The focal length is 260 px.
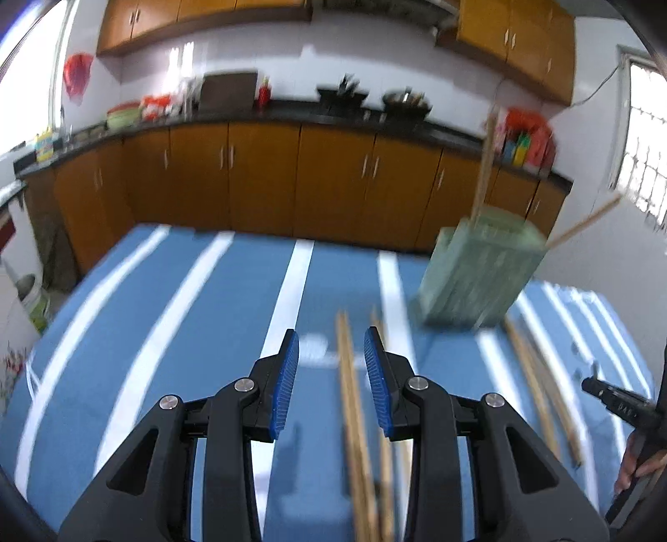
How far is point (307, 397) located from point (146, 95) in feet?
7.799

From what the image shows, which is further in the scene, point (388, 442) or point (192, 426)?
point (388, 442)

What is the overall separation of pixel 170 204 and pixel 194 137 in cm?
45.6

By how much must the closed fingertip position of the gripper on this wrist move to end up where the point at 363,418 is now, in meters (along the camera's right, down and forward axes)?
(0.028, 0.095, 0.069)

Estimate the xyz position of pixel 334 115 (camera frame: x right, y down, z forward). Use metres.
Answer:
(0.012, -0.851, 1.231)

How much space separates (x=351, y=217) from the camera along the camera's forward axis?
142.9 centimetres

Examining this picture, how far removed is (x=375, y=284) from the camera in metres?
0.352

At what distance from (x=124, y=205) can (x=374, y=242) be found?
1630 mm

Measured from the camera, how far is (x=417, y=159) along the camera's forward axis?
121.8cm

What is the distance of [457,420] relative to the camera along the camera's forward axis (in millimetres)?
61

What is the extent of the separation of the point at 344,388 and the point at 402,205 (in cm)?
131.4

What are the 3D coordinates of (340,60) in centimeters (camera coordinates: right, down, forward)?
(5.1, -140.7, 129.9)

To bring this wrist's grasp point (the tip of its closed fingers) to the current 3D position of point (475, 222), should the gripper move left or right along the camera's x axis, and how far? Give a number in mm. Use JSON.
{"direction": "right", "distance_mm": 128}

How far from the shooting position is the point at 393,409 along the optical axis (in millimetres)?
66

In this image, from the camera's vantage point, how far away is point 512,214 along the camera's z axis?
1.384 metres

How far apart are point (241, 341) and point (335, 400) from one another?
0.112 m

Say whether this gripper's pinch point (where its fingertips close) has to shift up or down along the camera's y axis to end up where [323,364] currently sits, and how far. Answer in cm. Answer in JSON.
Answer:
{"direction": "down", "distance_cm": 5.7}

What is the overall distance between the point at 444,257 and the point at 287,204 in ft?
4.039

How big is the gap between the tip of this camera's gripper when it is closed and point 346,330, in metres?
0.152

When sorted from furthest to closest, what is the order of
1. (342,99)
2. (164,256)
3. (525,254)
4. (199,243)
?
(342,99) > (199,243) > (164,256) > (525,254)

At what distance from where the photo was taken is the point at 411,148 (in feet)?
3.879

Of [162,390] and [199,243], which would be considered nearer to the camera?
[162,390]

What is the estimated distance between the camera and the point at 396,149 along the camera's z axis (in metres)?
1.191

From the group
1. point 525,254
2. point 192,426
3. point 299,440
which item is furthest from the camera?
point 525,254

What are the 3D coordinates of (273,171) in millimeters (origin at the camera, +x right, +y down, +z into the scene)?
(-311, -517, 1253)

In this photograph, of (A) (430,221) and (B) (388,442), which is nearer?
(B) (388,442)

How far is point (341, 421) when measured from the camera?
0.195 meters
